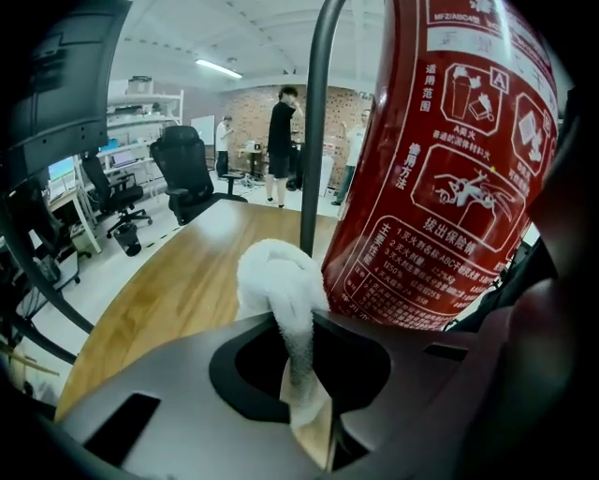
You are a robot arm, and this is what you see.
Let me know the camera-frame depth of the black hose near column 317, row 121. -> 3.2 in.
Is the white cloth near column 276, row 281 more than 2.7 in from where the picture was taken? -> Yep.
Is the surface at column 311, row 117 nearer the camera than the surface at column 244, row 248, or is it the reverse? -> The surface at column 311, row 117.
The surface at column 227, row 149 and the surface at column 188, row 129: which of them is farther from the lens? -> The surface at column 227, row 149.
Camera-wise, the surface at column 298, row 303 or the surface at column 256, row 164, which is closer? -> The surface at column 298, row 303.
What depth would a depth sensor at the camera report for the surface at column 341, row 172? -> 117.4 in.
